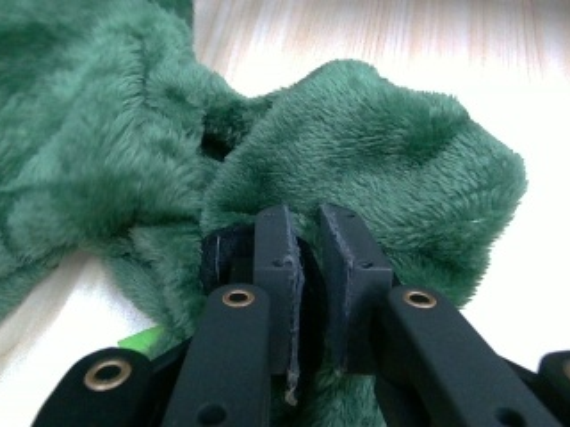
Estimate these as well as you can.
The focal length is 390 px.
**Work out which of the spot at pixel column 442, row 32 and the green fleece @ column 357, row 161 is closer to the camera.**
The green fleece @ column 357, row 161.

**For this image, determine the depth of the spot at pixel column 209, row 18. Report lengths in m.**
0.182m.

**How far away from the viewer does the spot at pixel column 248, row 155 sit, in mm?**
104mm.

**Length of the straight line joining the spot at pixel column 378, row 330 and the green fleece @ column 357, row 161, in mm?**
44mm.

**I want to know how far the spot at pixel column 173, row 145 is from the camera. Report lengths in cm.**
10.3cm.

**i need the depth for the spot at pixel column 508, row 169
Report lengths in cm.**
8.8cm.

